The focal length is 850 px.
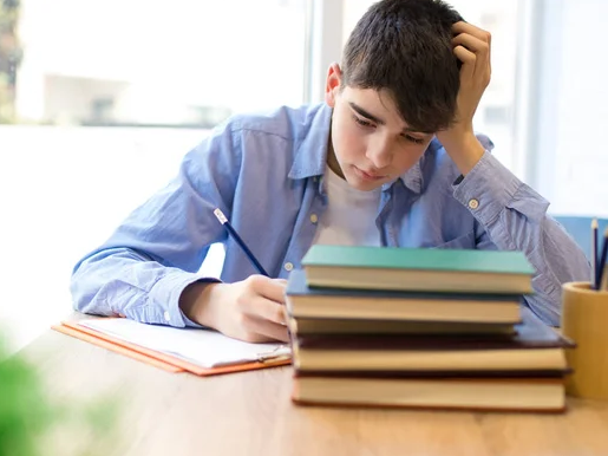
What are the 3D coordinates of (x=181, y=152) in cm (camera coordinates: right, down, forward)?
(-36, -22, 247)

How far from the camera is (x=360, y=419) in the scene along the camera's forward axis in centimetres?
75

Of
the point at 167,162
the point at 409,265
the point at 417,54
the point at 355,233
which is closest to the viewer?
the point at 409,265

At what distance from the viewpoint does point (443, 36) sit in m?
1.29

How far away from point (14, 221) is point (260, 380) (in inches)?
63.4

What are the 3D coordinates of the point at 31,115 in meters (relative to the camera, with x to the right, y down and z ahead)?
(-0.74, -0.30, 2.30)

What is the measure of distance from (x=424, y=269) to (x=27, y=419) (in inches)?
23.0

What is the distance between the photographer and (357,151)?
131cm

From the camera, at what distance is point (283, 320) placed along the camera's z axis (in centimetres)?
98

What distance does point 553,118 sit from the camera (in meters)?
2.62

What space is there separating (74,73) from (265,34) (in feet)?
1.81

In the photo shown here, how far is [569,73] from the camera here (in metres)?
2.56

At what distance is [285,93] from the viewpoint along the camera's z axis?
2.53 meters

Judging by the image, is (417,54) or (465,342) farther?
(417,54)

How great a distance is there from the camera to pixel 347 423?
74 cm

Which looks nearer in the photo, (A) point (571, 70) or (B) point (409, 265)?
(B) point (409, 265)

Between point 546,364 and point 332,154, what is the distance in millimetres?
843

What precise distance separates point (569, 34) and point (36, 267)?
170cm

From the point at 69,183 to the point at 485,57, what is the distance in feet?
4.60

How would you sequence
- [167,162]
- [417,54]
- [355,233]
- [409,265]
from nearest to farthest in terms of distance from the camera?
[409,265]
[417,54]
[355,233]
[167,162]

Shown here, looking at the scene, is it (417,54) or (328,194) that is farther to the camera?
(328,194)

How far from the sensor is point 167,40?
2.41 m

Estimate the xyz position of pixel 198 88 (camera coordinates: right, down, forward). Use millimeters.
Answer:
(-304, -405, 2464)
